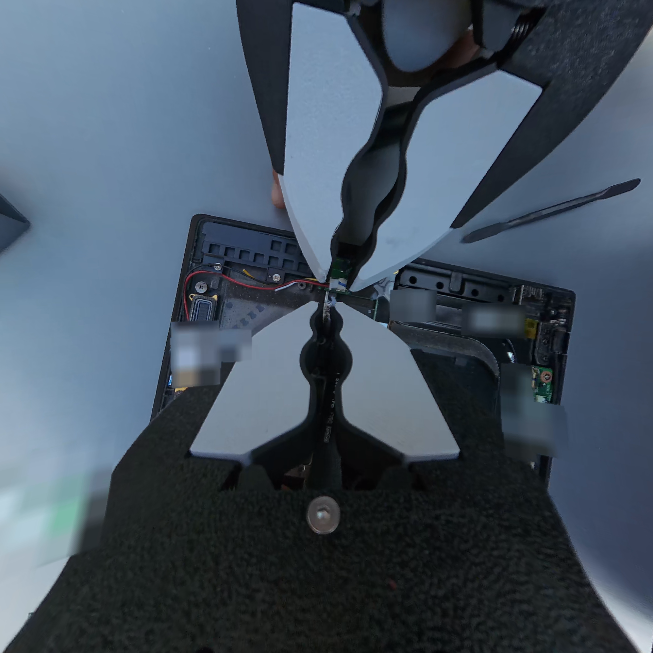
camera range to pixel (434, 403)	75 mm
pixel (568, 363) depth	166 mm
viewer distance to pixel (553, 65)	65 mm
distance from camera to pixel (163, 174)	148 mm
depth reading for pixel (379, 423)	69 mm
d(pixel (553, 65), pixel (434, 403))	87 mm
